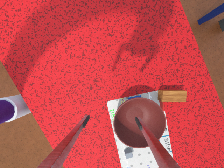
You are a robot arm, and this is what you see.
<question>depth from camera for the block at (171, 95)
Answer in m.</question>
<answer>0.279 meters</answer>
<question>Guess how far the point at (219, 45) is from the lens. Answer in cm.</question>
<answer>103.5 centimeters</answer>
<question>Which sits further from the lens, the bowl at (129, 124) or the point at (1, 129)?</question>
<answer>the point at (1, 129)</answer>
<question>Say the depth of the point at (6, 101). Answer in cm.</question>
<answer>28.3 centimeters</answer>
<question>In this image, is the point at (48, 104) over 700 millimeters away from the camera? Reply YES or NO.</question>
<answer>NO</answer>
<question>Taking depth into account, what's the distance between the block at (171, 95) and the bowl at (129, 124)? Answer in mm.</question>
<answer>180 millimeters</answer>
